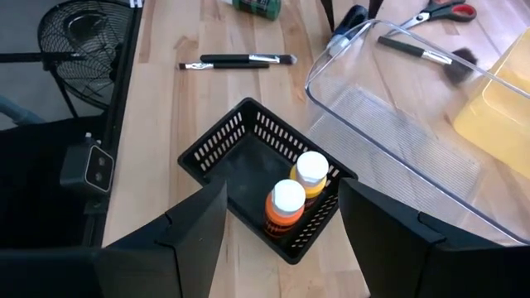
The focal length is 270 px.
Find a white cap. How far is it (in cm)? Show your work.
Position in the image: (287, 191)
Edges: (272, 196), (305, 196)
Span in pixels = 305 - 272 = 33 px
True span ≈ 2.7 cm
Depth = focal length * true span / span in pixels = 270 * 2.7 / 33 = 22.1 cm
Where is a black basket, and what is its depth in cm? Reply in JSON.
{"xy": [245, 152], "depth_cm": 34.0}
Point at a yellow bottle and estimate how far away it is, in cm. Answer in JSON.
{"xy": [310, 169], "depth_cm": 22.6}
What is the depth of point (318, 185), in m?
0.237
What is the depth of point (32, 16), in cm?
159.4
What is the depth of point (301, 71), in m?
0.406
